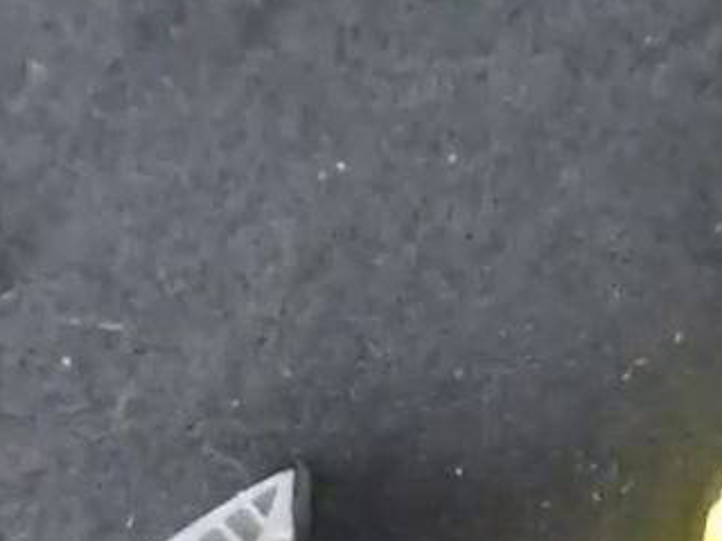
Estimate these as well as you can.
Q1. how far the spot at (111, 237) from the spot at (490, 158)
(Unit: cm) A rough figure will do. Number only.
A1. 5

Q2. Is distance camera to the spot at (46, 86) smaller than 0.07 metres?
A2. Nope

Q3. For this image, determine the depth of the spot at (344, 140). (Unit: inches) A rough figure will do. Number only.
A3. 5

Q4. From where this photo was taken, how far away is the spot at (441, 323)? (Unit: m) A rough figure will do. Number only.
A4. 0.13

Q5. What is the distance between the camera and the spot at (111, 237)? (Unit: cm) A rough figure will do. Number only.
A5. 14

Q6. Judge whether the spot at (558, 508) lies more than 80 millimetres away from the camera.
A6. Yep

